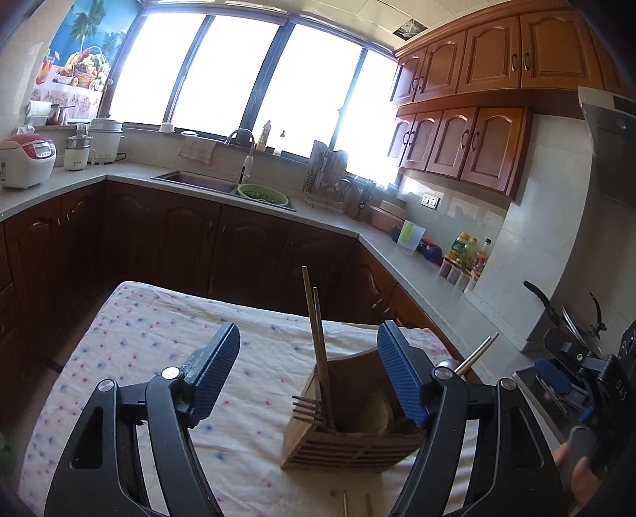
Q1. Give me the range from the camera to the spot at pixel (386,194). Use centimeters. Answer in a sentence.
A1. That's 182 cm.

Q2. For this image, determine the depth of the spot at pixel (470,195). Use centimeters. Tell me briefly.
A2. Looks like 119 cm.

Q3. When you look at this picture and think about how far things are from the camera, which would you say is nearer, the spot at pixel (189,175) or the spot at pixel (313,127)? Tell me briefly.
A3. Should be the spot at pixel (189,175).

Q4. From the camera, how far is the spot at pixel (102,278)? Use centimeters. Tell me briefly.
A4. 116 cm or so.

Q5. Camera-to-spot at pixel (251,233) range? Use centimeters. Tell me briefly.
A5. Roughly 122 cm.

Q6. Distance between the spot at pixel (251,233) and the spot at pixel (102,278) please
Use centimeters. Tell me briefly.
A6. 104 cm or so.

